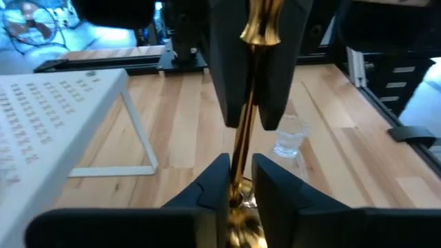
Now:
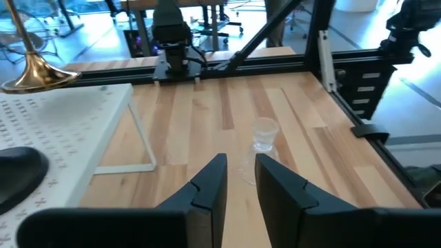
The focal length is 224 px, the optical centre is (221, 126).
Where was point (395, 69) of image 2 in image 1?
[433, 62]
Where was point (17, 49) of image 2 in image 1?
[26, 39]
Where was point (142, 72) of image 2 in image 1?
[146, 61]
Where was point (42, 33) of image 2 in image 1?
[51, 24]
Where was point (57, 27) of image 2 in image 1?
[66, 19]
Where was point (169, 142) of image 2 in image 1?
[173, 141]
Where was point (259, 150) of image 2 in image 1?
[280, 155]
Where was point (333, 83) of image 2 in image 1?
[363, 78]
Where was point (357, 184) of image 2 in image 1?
[402, 201]
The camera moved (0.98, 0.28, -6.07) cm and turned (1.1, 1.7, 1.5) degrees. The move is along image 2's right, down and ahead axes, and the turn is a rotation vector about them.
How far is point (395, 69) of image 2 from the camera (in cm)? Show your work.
Match in image 1: (433, 62)
Lens distortion: small
Corrected for the turn = (433, 62) rotated by (-1.1, -1.7, -1.5) degrees = (418, 63)
Disparity in x = 418 - 395 = 23 px
Pixels from centre = 418 - 221 = 197 px
Depth = (focal length * move right - pixels from centre * move ahead) / disparity = (224 * 0.98 - 197 * (-6.07)) / 23 = (219.52 - (-1195.79)) / 23 = 1415.31 / 23 = 61.5 cm
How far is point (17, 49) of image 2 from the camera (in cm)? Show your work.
Match in image 1: (26, 39)
Lens distortion: small
Corrected for the turn = (26, 39) rotated by (-1.1, -1.7, -1.5) degrees = (13, 47)
Disparity in x = 13 - 17 = -4 px, too small to triangulate
Estimated depth: about 318.2 cm
